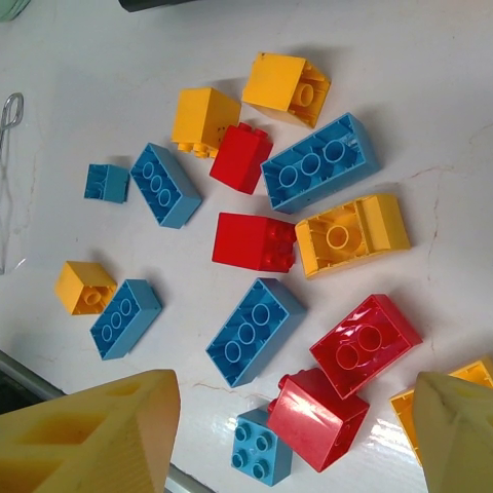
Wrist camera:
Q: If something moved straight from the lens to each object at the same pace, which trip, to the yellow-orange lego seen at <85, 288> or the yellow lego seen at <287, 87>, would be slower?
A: the yellow-orange lego
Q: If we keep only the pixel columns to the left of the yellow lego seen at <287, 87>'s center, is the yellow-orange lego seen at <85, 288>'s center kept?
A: yes
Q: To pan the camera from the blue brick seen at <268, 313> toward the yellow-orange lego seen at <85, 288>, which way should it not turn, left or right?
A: right
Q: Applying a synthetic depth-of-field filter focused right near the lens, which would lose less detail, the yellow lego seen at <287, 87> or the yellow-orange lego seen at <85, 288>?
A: the yellow lego
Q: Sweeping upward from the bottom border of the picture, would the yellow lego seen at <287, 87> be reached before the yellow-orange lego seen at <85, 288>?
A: no
